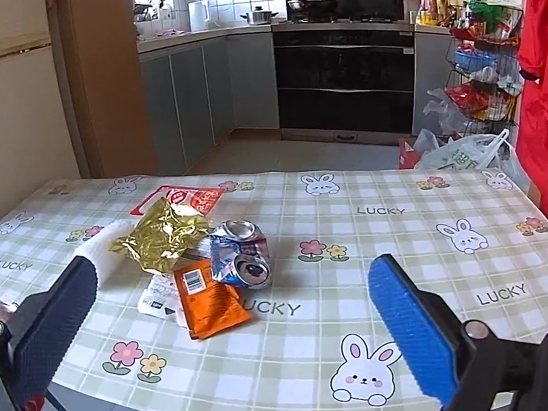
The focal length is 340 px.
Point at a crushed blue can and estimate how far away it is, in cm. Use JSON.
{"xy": [241, 255], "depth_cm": 44.5}
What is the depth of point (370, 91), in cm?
198.5
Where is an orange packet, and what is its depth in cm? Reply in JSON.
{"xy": [212, 301], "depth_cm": 40.8}
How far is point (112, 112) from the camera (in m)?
1.088
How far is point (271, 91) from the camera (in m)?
2.225
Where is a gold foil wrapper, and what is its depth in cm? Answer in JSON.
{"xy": [166, 238], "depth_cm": 49.6}
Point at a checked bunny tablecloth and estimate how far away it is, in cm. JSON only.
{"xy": [426, 253], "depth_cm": 45.3}
